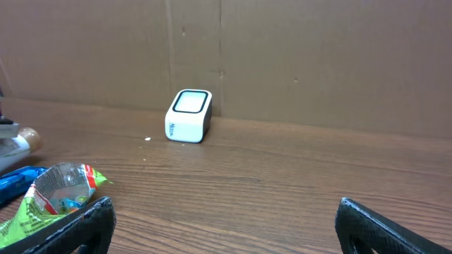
After going 4 inches forward, am I still short of the blue packet seen at x=16, y=180? (yes/no)
Yes
After going 4 inches forward, am I still short of the green packet seen at x=61, y=190? (yes/no)
Yes
Which way to the blue packet seen at x=16, y=180 from the tool tip, left or right?
left
Is the gripper to the left of the green packet seen at x=61, y=190 in the image? (yes/no)
No
